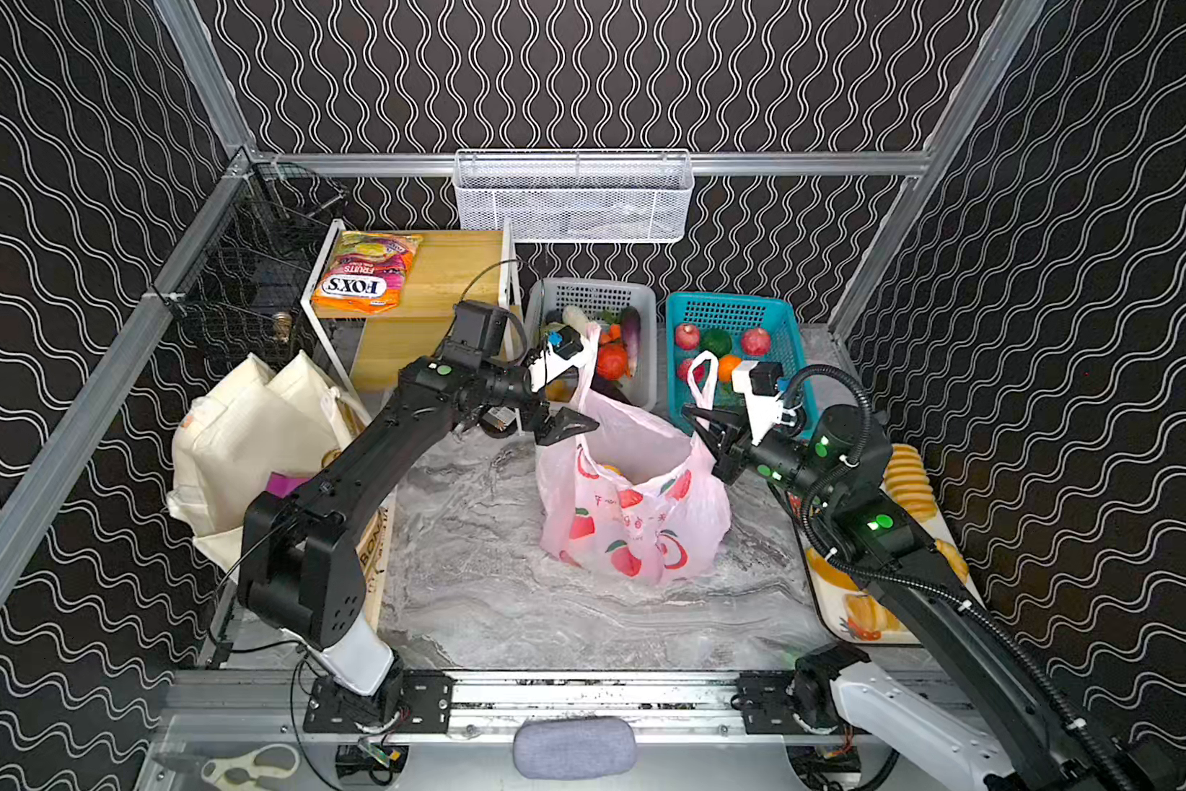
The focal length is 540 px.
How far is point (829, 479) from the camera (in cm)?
54.5
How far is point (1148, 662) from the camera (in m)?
0.592
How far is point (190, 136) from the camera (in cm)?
82.0
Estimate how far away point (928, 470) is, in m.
0.955
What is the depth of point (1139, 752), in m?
0.392
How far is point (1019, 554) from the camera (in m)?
0.760
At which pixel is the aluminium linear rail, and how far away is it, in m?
(488, 706), 0.770 m
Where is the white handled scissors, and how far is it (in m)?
(245, 768), 0.705 m
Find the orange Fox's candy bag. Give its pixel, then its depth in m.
(364, 271), 0.795 m
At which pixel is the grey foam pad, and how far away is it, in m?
(568, 747), 0.702 m
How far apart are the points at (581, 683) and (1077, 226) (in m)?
0.899
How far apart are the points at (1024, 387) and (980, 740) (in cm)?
48.4
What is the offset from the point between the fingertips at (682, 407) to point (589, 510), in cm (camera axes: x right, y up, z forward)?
-11.4, -15.4, 8.8
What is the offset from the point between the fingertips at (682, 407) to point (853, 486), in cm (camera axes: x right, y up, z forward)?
13.3, -7.2, -15.9
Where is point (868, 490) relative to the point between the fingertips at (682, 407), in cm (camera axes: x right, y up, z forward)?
16.1, -8.0, -13.6
